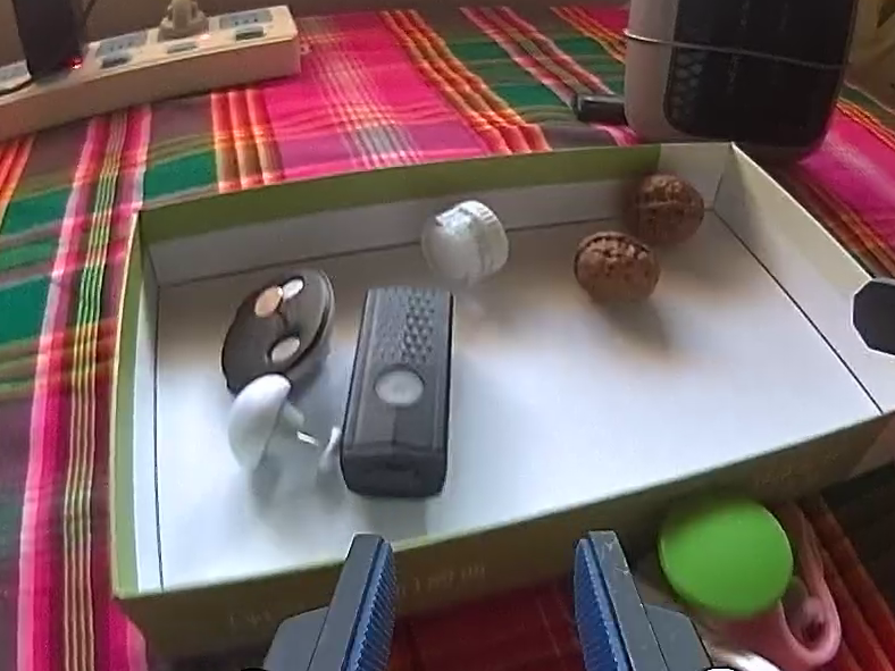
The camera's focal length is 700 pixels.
Suppose a light puff of air blows the green disc slightly toward the camera's right. Do the green disc and the black remote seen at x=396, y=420 end up further apart or closer together?
Further apart
Which direction should a lid resting on the black remote be shifted in the image to cover the green disc instead, right or left?
Right
